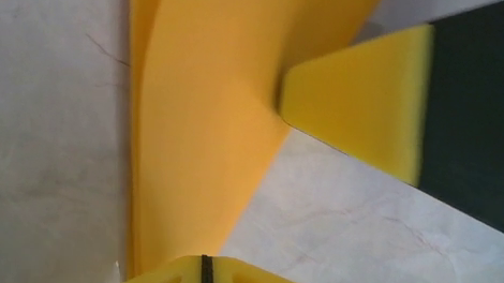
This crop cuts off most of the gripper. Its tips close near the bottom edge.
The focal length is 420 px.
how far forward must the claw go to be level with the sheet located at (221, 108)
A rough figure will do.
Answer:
3 cm.
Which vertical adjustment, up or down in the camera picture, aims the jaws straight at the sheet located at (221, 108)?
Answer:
Up.
